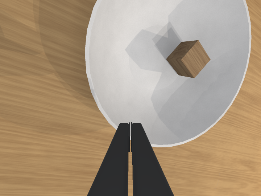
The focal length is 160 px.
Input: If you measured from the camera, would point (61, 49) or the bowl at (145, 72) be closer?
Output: point (61, 49)
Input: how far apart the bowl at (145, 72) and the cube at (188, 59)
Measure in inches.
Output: I get 2.0 inches.
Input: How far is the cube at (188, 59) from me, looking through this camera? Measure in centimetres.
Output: Roughly 18.2 centimetres from the viewpoint.
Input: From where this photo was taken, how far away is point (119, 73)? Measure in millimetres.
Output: About 188 millimetres from the camera.
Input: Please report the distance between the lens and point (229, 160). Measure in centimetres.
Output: Point (229, 160) sits about 31.5 centimetres away.
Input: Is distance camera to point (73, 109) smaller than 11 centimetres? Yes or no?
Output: no
